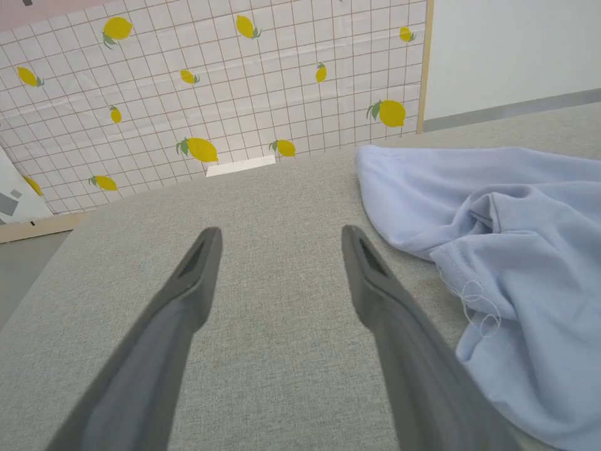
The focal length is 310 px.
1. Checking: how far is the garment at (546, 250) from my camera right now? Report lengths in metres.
0.202
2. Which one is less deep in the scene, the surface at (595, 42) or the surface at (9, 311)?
surface at (9, 311)
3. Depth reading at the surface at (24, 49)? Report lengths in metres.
0.657
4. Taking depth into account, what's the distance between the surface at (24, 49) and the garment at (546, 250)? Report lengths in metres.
1.060
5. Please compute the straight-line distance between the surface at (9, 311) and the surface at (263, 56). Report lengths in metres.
0.997
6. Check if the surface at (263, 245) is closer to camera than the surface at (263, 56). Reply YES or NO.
YES
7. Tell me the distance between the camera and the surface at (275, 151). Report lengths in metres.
0.952
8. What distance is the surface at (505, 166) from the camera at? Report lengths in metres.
0.289
